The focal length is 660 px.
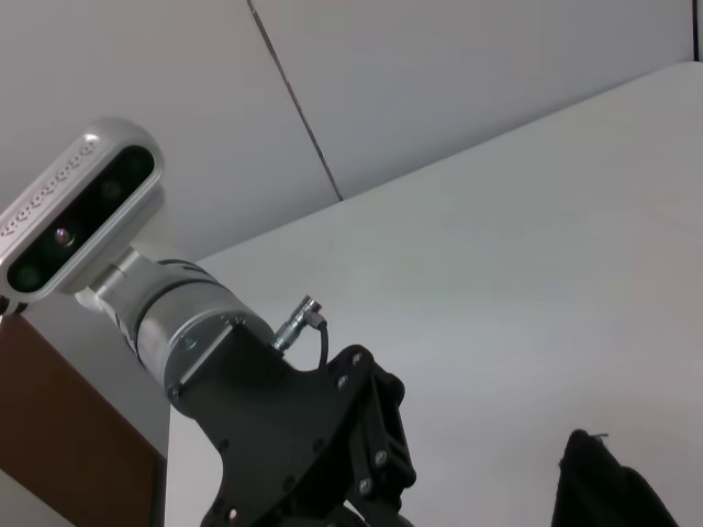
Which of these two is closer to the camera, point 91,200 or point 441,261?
point 91,200

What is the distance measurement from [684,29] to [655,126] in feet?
0.438

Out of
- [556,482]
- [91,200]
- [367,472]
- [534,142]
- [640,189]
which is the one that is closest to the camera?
[367,472]

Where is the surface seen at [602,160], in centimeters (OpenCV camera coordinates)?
(22.3, -9.5, 61.3)

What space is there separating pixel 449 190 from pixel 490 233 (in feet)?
0.280

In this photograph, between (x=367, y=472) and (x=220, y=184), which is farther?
(x=220, y=184)

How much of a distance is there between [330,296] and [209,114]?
8.62 inches

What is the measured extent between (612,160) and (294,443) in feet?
1.578

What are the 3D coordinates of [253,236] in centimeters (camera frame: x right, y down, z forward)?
(-11.9, -3.2, 74.9)

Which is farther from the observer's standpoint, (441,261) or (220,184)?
(220,184)

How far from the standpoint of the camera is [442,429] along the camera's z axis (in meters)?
0.465

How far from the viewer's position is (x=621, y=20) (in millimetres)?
663

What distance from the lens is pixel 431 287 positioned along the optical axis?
57.2 cm

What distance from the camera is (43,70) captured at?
0.604 m

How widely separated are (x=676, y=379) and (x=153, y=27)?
1.668 ft

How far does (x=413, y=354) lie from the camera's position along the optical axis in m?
0.526

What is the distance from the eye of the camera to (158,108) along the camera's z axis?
0.643 meters

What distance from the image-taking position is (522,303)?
52.2 cm

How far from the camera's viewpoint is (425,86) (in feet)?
2.217

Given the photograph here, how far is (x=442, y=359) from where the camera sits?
510 millimetres

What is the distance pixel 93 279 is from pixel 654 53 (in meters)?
0.612

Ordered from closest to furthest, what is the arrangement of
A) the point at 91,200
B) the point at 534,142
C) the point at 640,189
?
1. the point at 91,200
2. the point at 640,189
3. the point at 534,142

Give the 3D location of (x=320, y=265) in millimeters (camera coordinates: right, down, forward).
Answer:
(-38, 0, 647)
